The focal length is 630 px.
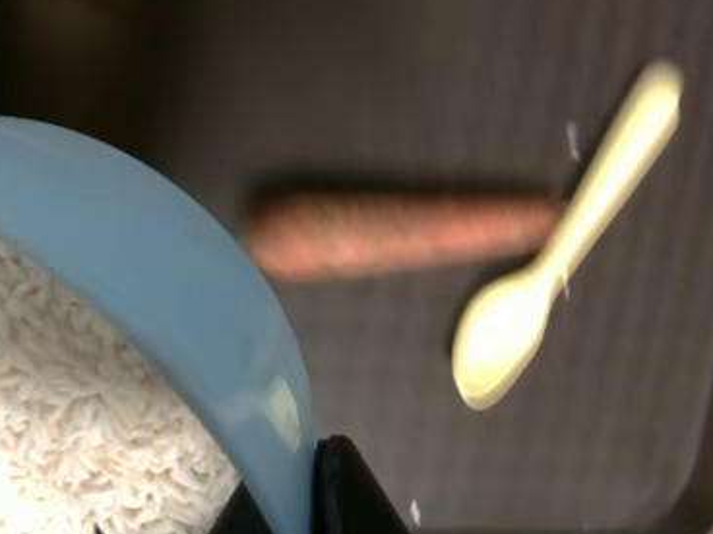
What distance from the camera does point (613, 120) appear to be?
0.277m

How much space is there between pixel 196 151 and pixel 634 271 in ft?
0.659

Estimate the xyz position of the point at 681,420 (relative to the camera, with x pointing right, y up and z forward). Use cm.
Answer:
(15.5, -7.4, 31.8)

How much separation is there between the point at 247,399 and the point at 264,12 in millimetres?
182

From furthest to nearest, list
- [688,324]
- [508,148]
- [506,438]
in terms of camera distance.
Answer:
[688,324] > [506,438] > [508,148]

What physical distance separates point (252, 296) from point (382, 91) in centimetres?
16.2

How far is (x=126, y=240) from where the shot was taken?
77 millimetres

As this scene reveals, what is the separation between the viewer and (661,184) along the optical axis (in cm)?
29.2

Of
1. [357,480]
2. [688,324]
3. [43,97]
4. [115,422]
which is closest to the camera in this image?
[357,480]

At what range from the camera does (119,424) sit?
114 millimetres

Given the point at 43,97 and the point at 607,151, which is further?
the point at 607,151

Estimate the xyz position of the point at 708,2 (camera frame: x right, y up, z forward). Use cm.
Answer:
(15.4, 11.7, 28.5)

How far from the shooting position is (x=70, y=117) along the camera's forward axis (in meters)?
0.205

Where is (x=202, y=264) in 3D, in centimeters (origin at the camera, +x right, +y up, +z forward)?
(-2.2, 0.0, 8.9)

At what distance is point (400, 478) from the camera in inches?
10.73

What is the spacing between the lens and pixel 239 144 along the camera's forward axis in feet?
0.742

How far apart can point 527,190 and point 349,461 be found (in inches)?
8.18

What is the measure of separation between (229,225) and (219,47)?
0.064 m

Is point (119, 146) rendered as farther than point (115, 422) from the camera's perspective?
Yes

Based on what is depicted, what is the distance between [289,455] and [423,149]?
0.619 ft

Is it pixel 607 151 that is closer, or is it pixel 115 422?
pixel 115 422

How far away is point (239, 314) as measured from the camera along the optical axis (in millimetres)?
90

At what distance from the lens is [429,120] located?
9.84 inches
